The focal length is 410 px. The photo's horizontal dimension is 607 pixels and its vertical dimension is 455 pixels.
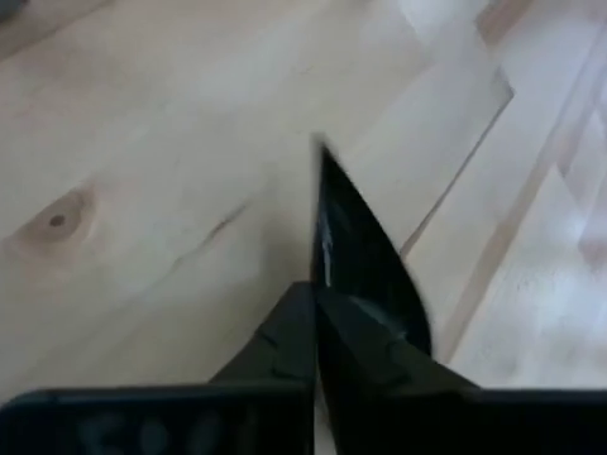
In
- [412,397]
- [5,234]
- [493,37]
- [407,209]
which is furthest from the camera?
[493,37]

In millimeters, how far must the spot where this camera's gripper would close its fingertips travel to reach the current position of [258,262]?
22

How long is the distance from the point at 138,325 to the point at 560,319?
20.2cm

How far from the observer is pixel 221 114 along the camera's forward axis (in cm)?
11.9

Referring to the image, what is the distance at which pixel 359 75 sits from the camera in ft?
0.501

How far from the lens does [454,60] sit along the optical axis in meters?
0.188

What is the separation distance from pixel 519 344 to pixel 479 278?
0.038 metres

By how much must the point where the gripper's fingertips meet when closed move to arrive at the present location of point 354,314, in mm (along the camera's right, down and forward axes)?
(7, -2, -23)

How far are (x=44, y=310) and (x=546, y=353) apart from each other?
209mm

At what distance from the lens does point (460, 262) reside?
0.171 m

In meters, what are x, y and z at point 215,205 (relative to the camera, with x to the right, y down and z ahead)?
(-0.025, -0.006, 0.114)

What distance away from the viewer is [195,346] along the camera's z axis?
10.5cm

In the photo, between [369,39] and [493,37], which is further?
[493,37]

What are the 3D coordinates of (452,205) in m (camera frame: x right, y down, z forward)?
(0.061, -0.009, 0.173)

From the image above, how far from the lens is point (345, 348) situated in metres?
0.075

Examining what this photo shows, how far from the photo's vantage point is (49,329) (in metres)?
0.087

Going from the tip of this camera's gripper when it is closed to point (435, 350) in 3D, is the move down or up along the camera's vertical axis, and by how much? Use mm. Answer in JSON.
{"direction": "down", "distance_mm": 26}

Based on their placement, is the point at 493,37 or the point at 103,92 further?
the point at 493,37

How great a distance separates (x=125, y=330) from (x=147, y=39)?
0.077 m

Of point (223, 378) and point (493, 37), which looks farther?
point (493, 37)

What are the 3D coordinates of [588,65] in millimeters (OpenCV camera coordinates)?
(181, -103, 269)

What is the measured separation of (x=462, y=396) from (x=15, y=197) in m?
0.095

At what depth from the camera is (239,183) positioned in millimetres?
119

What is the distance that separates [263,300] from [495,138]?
0.144 meters

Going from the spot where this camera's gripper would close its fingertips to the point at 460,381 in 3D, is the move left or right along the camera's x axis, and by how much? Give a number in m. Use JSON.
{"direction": "right", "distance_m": 0.020}

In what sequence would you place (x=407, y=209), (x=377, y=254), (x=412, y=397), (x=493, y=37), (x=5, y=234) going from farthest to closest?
(x=493, y=37), (x=407, y=209), (x=377, y=254), (x=5, y=234), (x=412, y=397)

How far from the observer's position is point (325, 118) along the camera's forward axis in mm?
140
